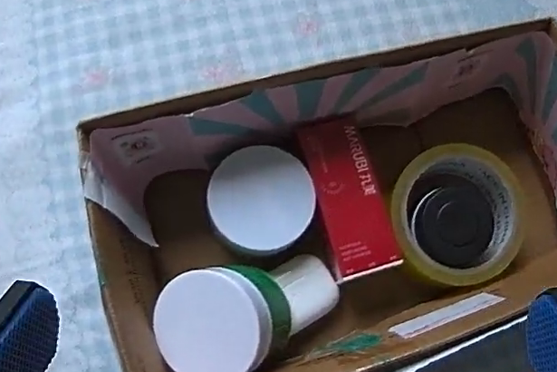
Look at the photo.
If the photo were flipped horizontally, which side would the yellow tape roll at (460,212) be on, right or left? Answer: left
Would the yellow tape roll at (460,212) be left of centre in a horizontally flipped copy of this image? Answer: yes
